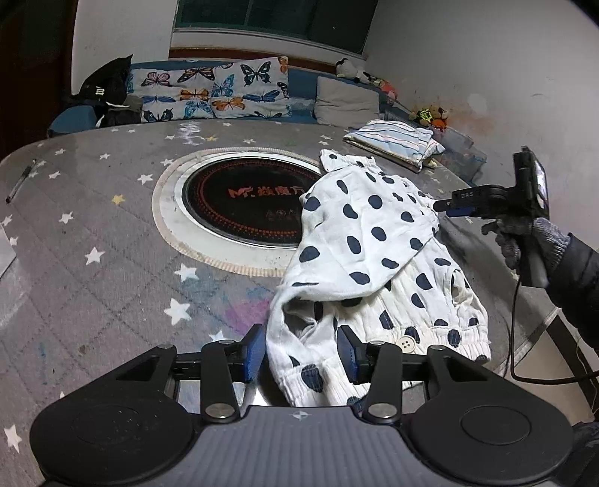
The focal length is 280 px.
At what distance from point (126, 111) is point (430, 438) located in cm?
181.4

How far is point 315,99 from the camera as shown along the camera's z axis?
2076mm

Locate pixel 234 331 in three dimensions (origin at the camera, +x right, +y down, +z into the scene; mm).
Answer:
(-58, 60, 230)

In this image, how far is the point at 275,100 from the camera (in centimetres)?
186.3

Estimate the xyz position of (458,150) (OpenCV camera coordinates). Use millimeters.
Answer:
(1159, -828, 1713)

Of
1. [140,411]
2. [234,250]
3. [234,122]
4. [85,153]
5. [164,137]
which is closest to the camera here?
[140,411]

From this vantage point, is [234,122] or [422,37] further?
[422,37]

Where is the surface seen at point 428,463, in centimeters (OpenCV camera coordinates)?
(2.5, 4.0, 4.0)

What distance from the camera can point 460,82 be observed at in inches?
67.68

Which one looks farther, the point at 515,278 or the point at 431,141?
the point at 431,141

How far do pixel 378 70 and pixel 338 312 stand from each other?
3.36 m

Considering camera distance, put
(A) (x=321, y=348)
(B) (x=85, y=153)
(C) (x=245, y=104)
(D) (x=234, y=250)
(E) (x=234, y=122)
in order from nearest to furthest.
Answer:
1. (A) (x=321, y=348)
2. (D) (x=234, y=250)
3. (B) (x=85, y=153)
4. (E) (x=234, y=122)
5. (C) (x=245, y=104)

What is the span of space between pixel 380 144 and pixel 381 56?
2.86 metres

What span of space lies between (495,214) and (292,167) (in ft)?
1.15

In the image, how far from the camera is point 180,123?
0.56 meters

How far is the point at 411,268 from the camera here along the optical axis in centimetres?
29.4

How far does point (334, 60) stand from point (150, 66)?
192.5 cm

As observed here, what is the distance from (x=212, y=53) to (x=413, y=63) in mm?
1928

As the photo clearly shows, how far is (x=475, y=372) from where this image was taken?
0.232 ft

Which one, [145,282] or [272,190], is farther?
[272,190]

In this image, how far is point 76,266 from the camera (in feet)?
0.74

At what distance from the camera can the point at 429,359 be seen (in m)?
0.09

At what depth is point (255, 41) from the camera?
2.02 meters
